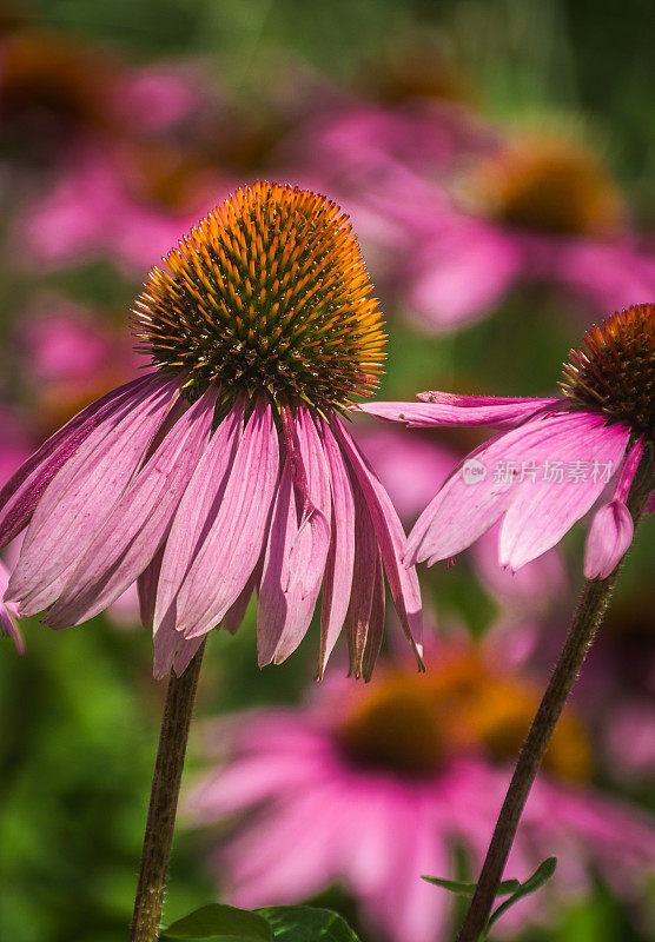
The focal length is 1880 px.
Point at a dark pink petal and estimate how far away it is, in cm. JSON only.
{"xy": [337, 549], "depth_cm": 25.1}
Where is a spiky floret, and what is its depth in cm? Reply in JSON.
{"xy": [266, 303], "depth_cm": 28.0}
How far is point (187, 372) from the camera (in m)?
0.271
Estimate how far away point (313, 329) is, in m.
0.282
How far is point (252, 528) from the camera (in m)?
0.245
